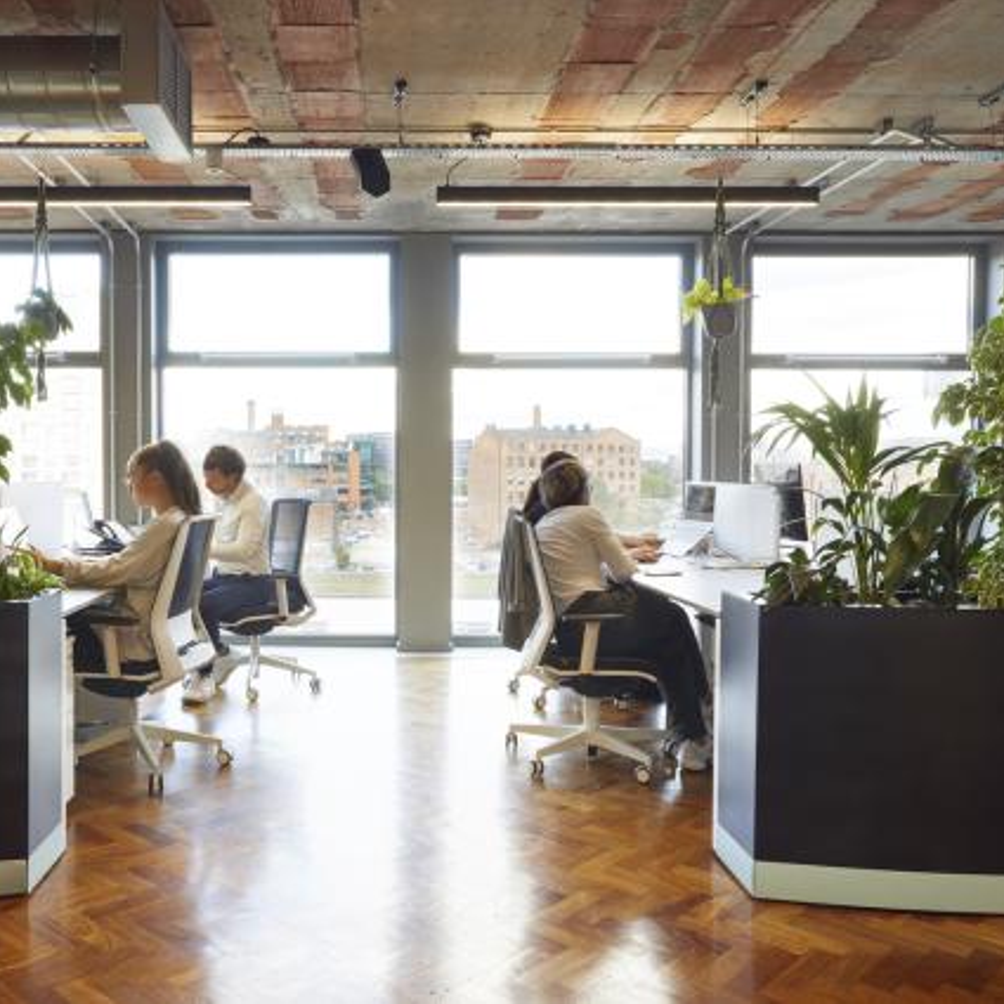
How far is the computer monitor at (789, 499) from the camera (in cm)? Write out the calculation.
Edge pixels: (789, 467), (796, 541)
Real size ≈ 37.1 cm
Apparent size = √((796 − 789)² + (541 − 467)²) = 74 px
Focal length ≈ 1000 px
Depth = focal length × real size ÷ apparent size = 1000 × 37.1 ÷ 74 = 501.4 cm
